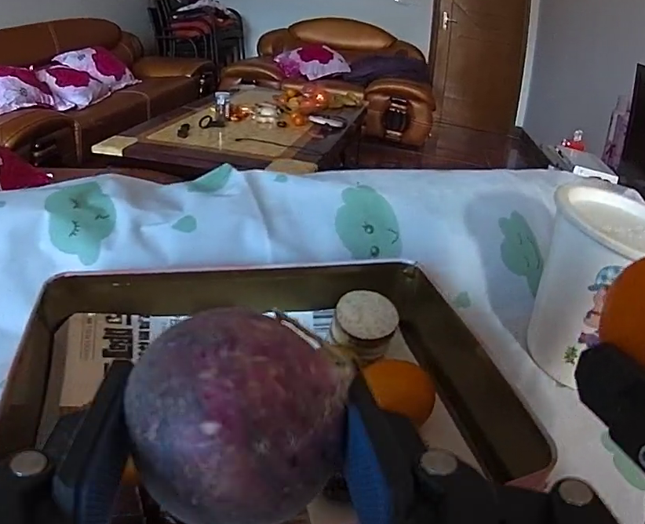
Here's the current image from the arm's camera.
Distance (the purple fruit @ column 236, row 420, point column 392, row 267): 19.6 centimeters
the purple fruit @ column 236, row 420 depth from viewpoint: 8.2 centimeters
estimated depth of point column 614, row 332: 11.3 centimeters
larger camera distance point column 295, row 299 or the tray @ column 483, row 381: point column 295, row 299
the tray @ column 483, row 381 distance from point column 295, row 299: 11.2 centimeters
